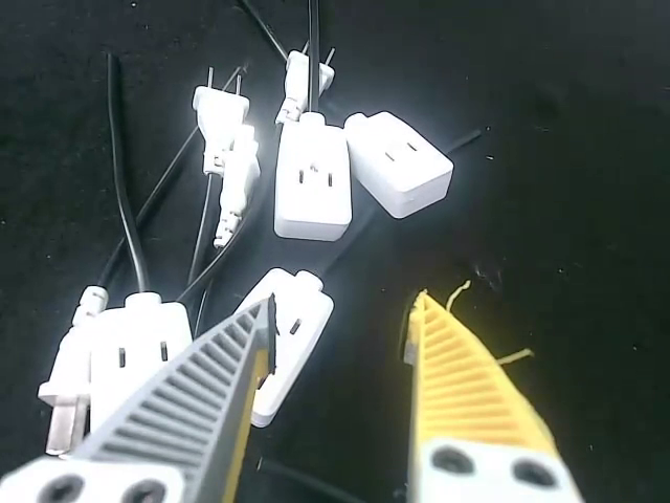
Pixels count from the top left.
So how far away from us is the square socket at (311, 183) in this picture?
19.7 centimetres.

What depth would a depth sensor at the camera report for the spot at (30, 293)?
17.6 centimetres.

Tell me the distance from the viewpoint to the spot at (109, 82).
23.0 centimetres.

How far off is the spot at (232, 225) from whoever took this picture?
19.2 centimetres.

